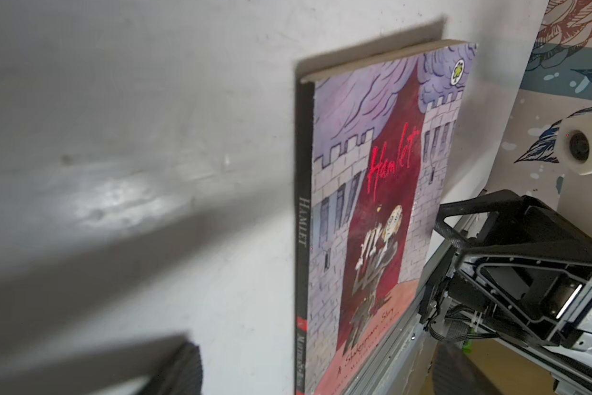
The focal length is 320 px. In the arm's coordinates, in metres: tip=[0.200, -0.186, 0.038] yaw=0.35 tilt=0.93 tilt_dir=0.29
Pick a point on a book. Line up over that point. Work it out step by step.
Book: at (376, 109)
Spot straight below the gripper: (243, 307)
Offset right in the image ≈ 0.069 m
Offset up in the image ≈ 0.048 m
Image right, in the arm's axes = (cos(yaw), sin(yaw)) = (cos(0.35), sin(0.35)) = (0.939, 0.343)
Image up, in the arm's axes = (-sin(yaw), cos(yaw)) = (-0.343, 0.939)
Move = offset right × image right + offset up × image up = 0.069 × (0.939, 0.343) + 0.048 × (-0.343, 0.939) = (0.048, 0.069) m
Goal = tip + move = (0.200, -0.186) + (0.048, 0.069) = (0.248, -0.117) m
Distance to move = √(0.048² + 0.069²) = 0.084 m
Lined up already (within 0.02 m)? 0.084 ≥ 0.02, so no
